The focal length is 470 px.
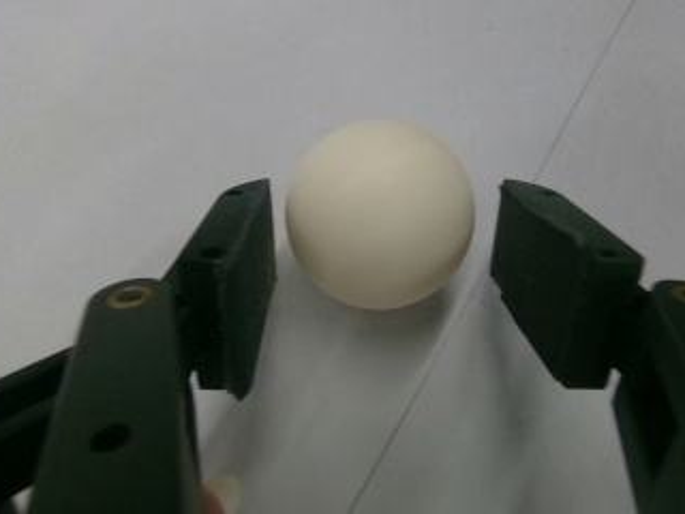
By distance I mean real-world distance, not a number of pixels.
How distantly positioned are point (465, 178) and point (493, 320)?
0.041 m

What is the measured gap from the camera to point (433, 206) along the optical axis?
8.5cm

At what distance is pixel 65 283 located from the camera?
0.108m

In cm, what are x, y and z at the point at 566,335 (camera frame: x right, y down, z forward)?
(3.7, 1.3, 7.5)

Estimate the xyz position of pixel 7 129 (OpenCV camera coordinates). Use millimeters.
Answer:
(-88, -34, 124)

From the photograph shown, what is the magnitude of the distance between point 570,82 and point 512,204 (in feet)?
0.278

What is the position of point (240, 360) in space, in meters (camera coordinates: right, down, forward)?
(-0.017, 0.017, 0.076)

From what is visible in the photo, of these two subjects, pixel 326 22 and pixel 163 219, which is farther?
pixel 326 22

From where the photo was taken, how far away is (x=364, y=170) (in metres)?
0.083

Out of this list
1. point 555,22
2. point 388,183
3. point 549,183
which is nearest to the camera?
point 388,183

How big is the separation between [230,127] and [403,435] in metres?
0.092

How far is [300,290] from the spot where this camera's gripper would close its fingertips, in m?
0.022

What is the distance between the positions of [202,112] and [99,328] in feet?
0.286

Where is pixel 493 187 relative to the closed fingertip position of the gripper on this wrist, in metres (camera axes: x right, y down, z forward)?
(0.035, -0.015, 0.023)

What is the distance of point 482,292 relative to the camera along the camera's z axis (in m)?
0.116

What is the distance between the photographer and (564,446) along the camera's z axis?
10.3 cm

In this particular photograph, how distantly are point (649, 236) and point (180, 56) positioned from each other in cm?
14.6

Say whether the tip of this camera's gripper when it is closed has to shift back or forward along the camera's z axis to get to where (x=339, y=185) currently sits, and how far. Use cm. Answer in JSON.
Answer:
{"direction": "back", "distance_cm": 2.4}

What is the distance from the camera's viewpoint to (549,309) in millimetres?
80

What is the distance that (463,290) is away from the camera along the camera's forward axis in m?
0.116

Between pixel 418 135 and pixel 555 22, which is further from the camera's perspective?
pixel 555 22

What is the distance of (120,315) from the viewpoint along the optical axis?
0.208 feet

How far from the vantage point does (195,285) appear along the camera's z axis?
70 mm

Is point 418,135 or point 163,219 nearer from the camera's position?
point 418,135

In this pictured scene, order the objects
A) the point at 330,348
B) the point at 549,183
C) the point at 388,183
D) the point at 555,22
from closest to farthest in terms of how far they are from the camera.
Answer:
the point at 388,183 < the point at 330,348 < the point at 549,183 < the point at 555,22

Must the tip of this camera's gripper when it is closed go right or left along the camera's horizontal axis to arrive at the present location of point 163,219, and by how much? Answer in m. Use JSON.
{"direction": "left", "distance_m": 0.052}

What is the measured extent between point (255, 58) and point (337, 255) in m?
0.086
